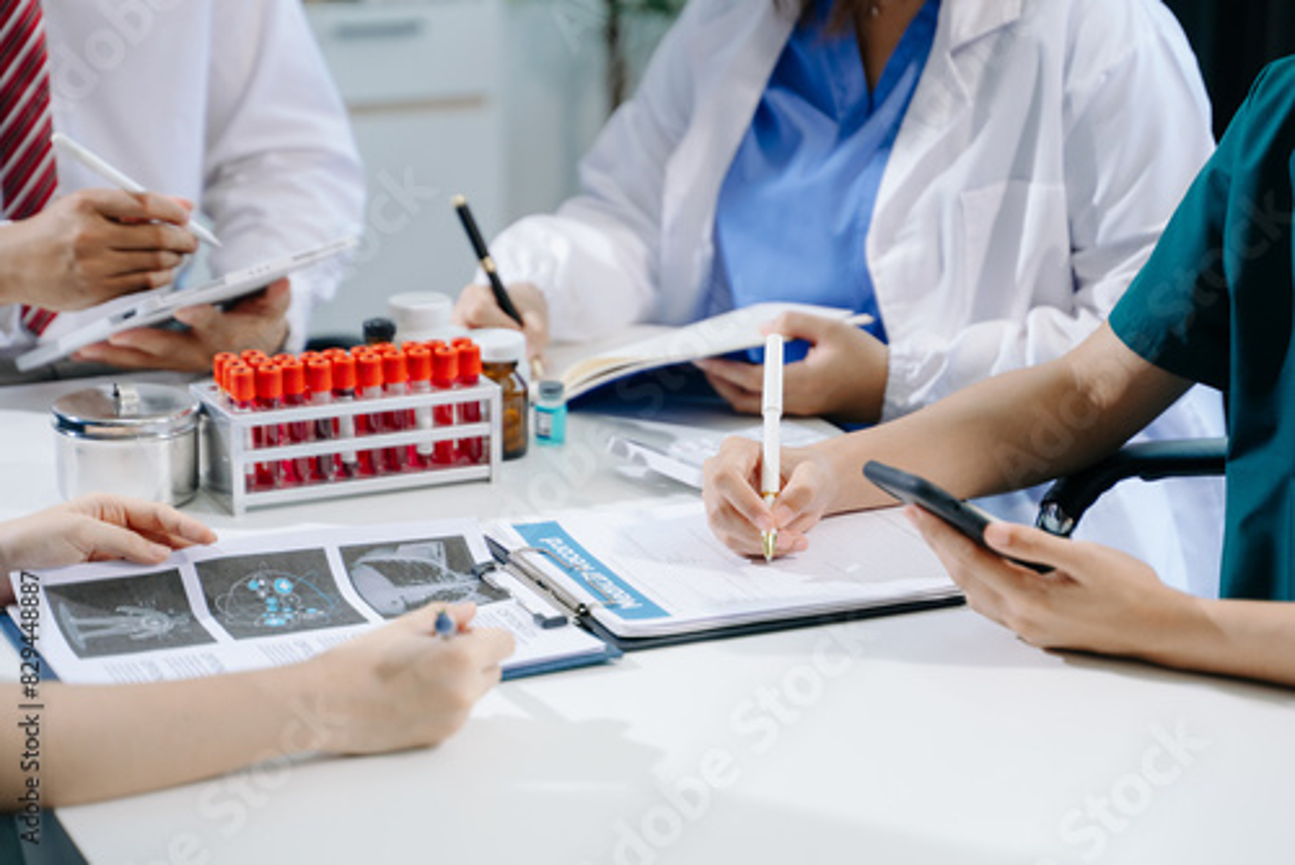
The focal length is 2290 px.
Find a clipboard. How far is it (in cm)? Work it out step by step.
Position in the image: (682, 638)
Opposite edges: (495, 560), (962, 602)
Size in pixels = sqrt((962 - 495)^2 + (602 - 560)^2) = 469 px
Physical size ≈ 25.3 cm
Distance = focal length * physical size / size in pixels = 2290 * 25.3 / 469 = 123.5 cm
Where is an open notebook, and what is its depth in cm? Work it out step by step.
Position in the image: (682, 345)
Opposite edges: (560, 374), (871, 317)
Size in pixels = sqrt((871 - 560)^2 + (374 - 317)^2) = 316 px
Physical size ≈ 21.0 cm
Distance = focal length * physical size / size in pixels = 2290 * 21.0 / 316 = 152.2 cm
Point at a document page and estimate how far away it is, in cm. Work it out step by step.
Position in the image: (270, 604)
Opposite edges: (16, 620), (596, 640)
Size in pixels = sqrt((596 - 16)^2 + (640 - 620)^2) = 580 px
Physical size ≈ 29.9 cm
Distance = focal length * physical size / size in pixels = 2290 * 29.9 / 580 = 118.1 cm
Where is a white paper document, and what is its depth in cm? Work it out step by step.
Position in the image: (723, 584)
Opposite edges: (490, 532), (946, 573)
Size in pixels = sqrt((946 - 490)^2 + (573 - 532)^2) = 458 px
Physical size ≈ 25.0 cm
Distance = focal length * physical size / size in pixels = 2290 * 25.0 / 458 = 125.0 cm
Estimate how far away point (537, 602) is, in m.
1.20
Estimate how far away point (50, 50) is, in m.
1.62
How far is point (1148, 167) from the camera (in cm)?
155.3
